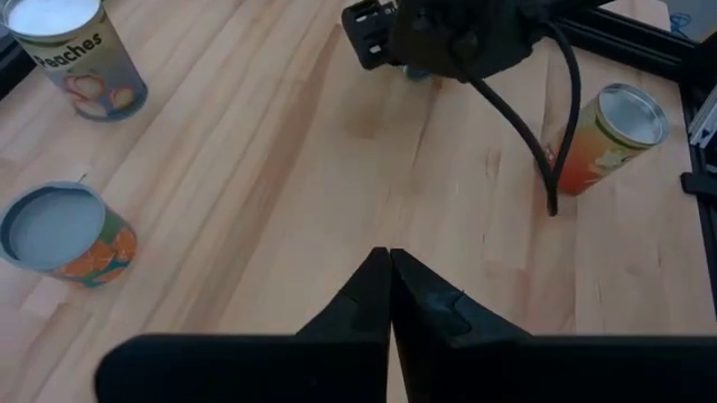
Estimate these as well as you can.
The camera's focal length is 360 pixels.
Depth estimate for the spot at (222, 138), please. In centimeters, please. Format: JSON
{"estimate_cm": 35.8}
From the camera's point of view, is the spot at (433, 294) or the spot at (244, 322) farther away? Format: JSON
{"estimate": "spot at (244, 322)"}
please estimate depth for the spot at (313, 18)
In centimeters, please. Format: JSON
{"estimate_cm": 44.8}
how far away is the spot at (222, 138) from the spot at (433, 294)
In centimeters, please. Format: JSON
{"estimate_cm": 33.2}
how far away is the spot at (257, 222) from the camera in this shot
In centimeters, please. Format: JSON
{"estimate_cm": 32.8}
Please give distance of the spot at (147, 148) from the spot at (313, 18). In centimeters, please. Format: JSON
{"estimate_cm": 25.2}
